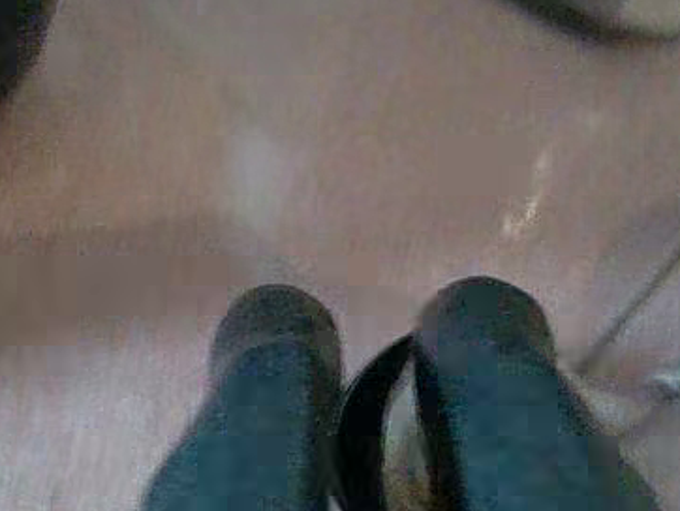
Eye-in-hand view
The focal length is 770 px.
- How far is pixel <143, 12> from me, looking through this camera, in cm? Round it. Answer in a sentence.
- Its depth is about 20 cm.
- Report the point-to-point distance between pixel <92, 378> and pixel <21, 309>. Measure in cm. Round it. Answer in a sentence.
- It comes to 2 cm.
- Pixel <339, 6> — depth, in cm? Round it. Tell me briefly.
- About 22 cm from the camera.
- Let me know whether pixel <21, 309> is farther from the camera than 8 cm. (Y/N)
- Y
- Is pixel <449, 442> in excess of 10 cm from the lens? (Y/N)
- N
